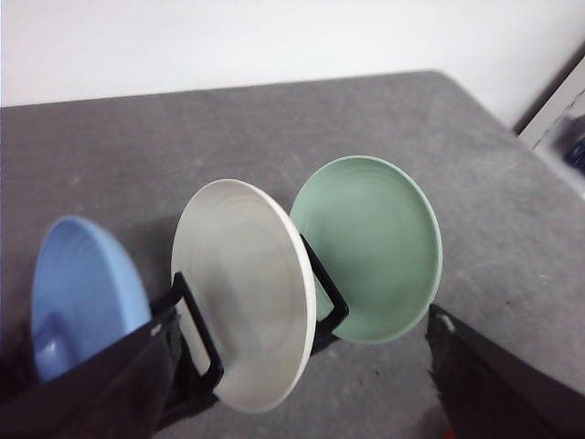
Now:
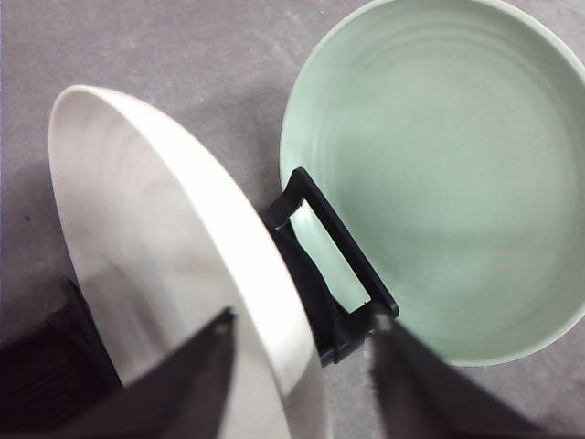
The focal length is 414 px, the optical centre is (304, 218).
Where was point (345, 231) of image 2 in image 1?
[322, 267]
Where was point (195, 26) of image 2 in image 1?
[236, 157]
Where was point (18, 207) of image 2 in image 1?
[130, 246]
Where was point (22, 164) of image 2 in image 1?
[133, 223]
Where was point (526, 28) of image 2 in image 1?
[402, 175]
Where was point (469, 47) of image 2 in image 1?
[383, 181]
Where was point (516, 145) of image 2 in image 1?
[404, 225]
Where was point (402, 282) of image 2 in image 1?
[352, 304]
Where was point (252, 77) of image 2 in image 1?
[269, 188]
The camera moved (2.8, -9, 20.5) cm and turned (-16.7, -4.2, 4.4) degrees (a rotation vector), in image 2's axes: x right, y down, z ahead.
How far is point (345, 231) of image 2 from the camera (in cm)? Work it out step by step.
In image 1: (322, 267)
Lens distortion: small
Without the rotation = (322, 267) rotated by (16.7, 4.2, -4.4) degrees = (352, 143)
Parallax in y = 143 - 231 = -88 px
Pixels from centre = 143 - 218 = -75 px
Depth = (focal length * move down - pixels from centre * move ahead) / parallax = (414 * (-9) - (-75) * 20.5) / (-88) = (-3726 - (-1537.5)) / (-88) = -2188.5 / (-88) = 24.9 cm
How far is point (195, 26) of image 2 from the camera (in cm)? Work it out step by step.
In image 1: (236, 157)
Lens distortion: small
Without the rotation = (236, 157) rotated by (16.7, 4.2, -4.4) degrees = (253, 31)
Parallax in x = 253 - 195 = 58 px
Pixels from centre = 253 - 304 = -51 px
Depth = (focal length * move right - pixels from centre * move ahead) / parallax = (414 * 2.8 - (-51) * 20.5) / 58 = (1159.2 - (-1045.5)) / 58 = 2204.7 / 58 = 38.0 cm
